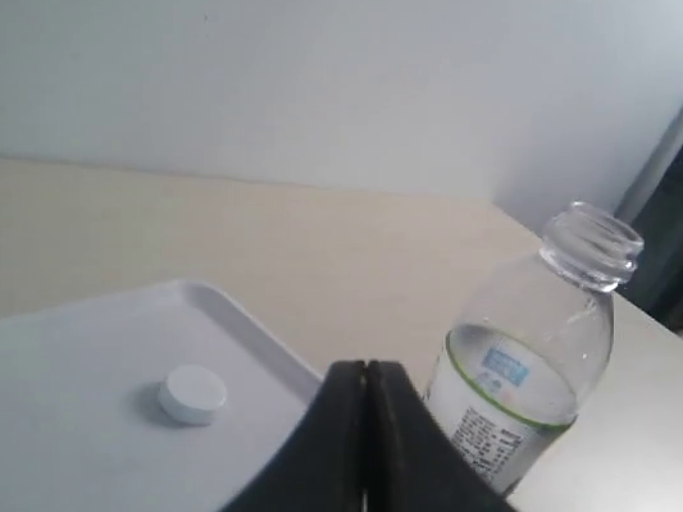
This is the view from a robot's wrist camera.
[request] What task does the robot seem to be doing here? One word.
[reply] Capping
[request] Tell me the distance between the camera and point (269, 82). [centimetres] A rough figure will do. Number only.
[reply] 67
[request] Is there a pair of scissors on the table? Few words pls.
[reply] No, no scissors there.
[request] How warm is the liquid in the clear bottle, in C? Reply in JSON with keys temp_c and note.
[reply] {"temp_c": null, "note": "can't tell temperature from a photo"}
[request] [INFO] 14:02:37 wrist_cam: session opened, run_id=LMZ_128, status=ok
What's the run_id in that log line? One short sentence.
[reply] The run_id is LMZ_128.
